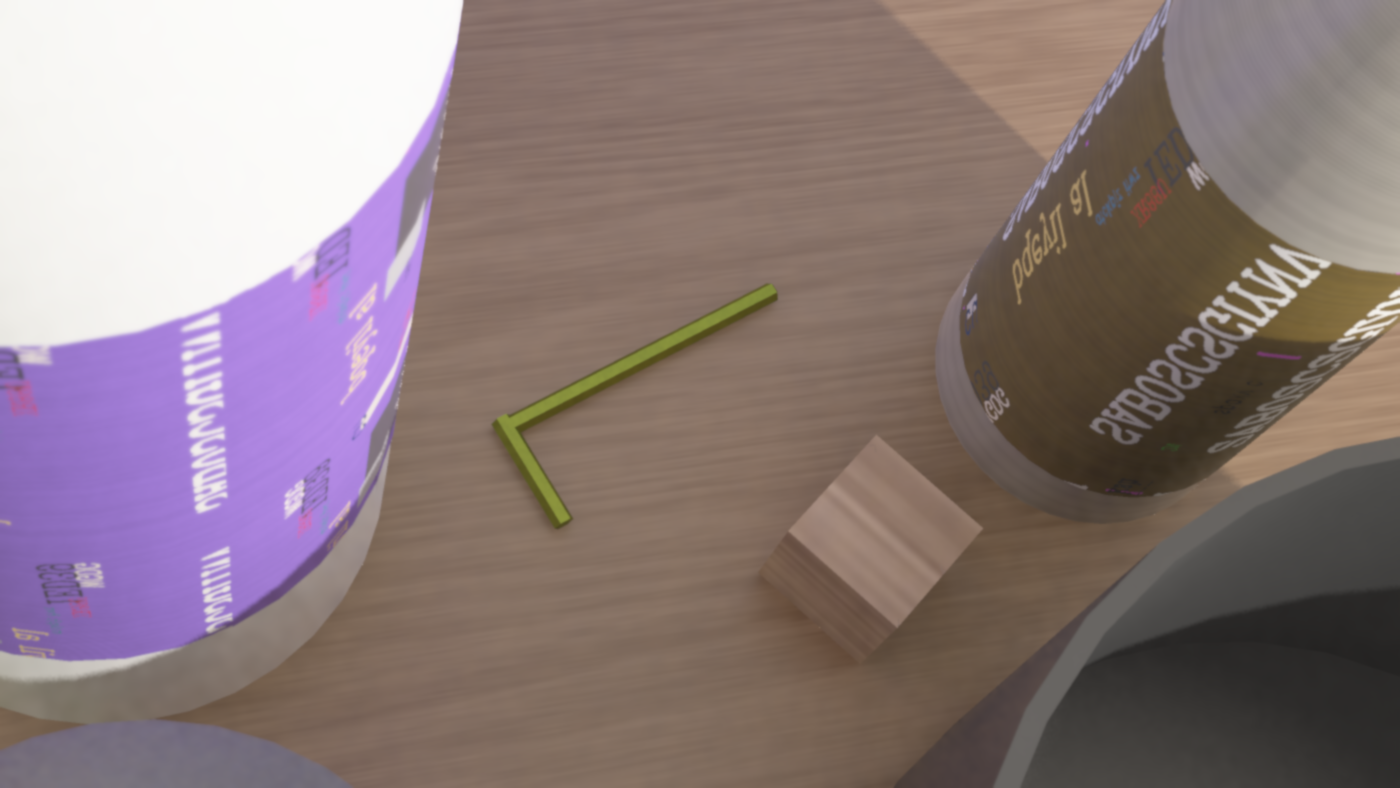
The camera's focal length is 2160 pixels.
Straight-line distance, the point at (251, 685) to the hex key at (603, 381)? Report lengths in metres.
=> 0.078 m
Estimate how far from the lens the point at (1246, 73) is. Report lengths in metres.
=> Roughly 0.270 m from the viewpoint.
Which is further into the scene, the point at (368, 255) or the hex key at (603, 381)?
=> the hex key at (603, 381)
If you measured straight from the block at (869, 549) to the point at (1246, 73) with a ruler, what would you get? Report lengths in metres.
=> Around 0.110 m, point to point.
